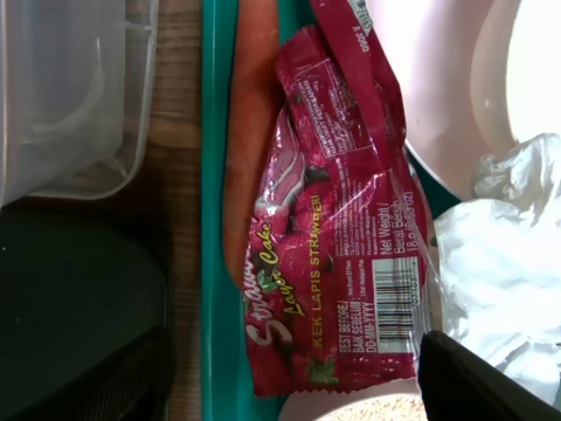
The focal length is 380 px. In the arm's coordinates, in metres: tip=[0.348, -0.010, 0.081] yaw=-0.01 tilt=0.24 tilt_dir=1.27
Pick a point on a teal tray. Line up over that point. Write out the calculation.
Teal tray: at (214, 176)
Where the gripper would land: (287, 273)
Gap right in the image ~ -0.029 m
Gap up in the image ~ 0.034 m
Image right, in the arm's axes = (cos(yaw), sin(yaw)) = (cos(-0.01), sin(-0.01)) = (1.000, -0.010)
Image up, in the arm's axes = (-sin(yaw), cos(yaw)) = (0.010, 1.000)
Move = gap right * image right + gap up * image up = -0.029 * (1.000, -0.010) + 0.034 * (0.010, 1.000) = (-0.029, 0.034) m
Goal = tip + move = (0.348, -0.010) + (-0.029, 0.034) = (0.319, 0.024) m
Length of the move = sqrt((-0.029)**2 + 0.034**2) = 0.045 m
Lined up already (within 0.02 m)? 0.045 >= 0.02, so no
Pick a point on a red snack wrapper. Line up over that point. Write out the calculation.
Red snack wrapper: at (326, 234)
Where the gripper would land: (287, 273)
Gap right in the image ~ 0.015 m
Gap up in the image ~ 0.013 m
Image right, in the arm's axes = (cos(yaw), sin(yaw)) = (cos(-0.01), sin(-0.01)) = (1.000, -0.010)
Image up, in the arm's axes = (-sin(yaw), cos(yaw)) = (0.010, 1.000)
Move = gap right * image right + gap up * image up = 0.015 * (1.000, -0.010) + 0.013 * (0.010, 1.000) = (0.015, 0.013) m
Goal = tip + move = (0.348, -0.010) + (0.015, 0.013) = (0.363, 0.003) m
Length of the move = sqrt(0.015**2 + 0.013**2) = 0.01985 m
Lined up already (within 0.02 m)? 0.01985 < 0.02, so yes
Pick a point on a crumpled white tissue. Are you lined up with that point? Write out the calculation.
Crumpled white tissue: at (510, 269)
Where the gripper would land: (287, 273)
Gap right in the image ~ 0.075 m
Gap up in the image ~ 0.008 m
Image right, in the arm's axes = (cos(yaw), sin(yaw)) = (cos(-0.01), sin(-0.01)) = (1.000, -0.010)
Image up, in the arm's axes = (-sin(yaw), cos(yaw)) = (0.010, 1.000)
Move = gap right * image right + gap up * image up = 0.075 * (1.000, -0.010) + 0.008 * (0.010, 1.000) = (0.075, 0.007) m
Goal = tip + move = (0.348, -0.010) + (0.075, 0.007) = (0.423, -0.003) m
Length of the move = sqrt(0.075**2 + 0.007**2) = 0.075 m
Lined up (within 0.02 m)? 0.075 >= 0.02, so no
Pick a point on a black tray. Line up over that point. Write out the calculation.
Black tray: at (29, 316)
Where the gripper would land: (287, 273)
Gap right in the image ~ -0.121 m
Gap up in the image ~ -0.035 m
Image right, in the arm's axes = (cos(yaw), sin(yaw)) = (cos(-0.01), sin(-0.01)) = (1.000, -0.010)
Image up, in the arm's axes = (-sin(yaw), cos(yaw)) = (0.010, 1.000)
Move = gap right * image right + gap up * image up = -0.121 * (1.000, -0.010) + (-0.035) * (0.010, 1.000) = (-0.121, -0.034) m
Goal = tip + move = (0.348, -0.010) + (-0.121, -0.034) = (0.227, -0.044) m
Length of the move = sqrt((-0.121)**2 + (-0.034)**2) = 0.126 m
Lined up already (within 0.02 m)? 0.126 >= 0.02, so no
